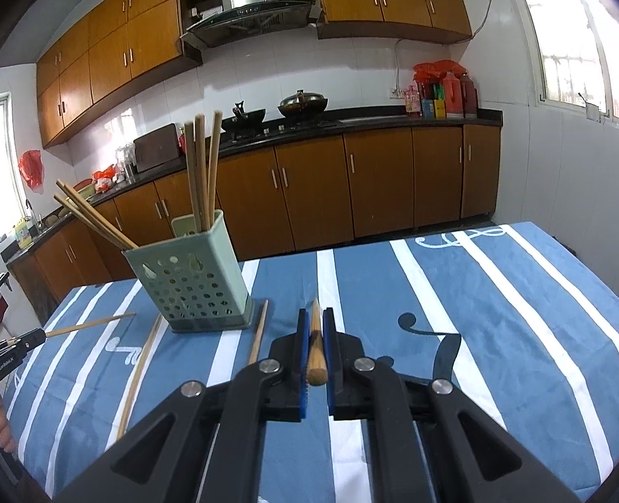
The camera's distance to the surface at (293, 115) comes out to 141 cm.
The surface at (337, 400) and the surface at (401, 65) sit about 219 cm from each other.
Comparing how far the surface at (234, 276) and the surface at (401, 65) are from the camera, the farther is the surface at (401, 65).
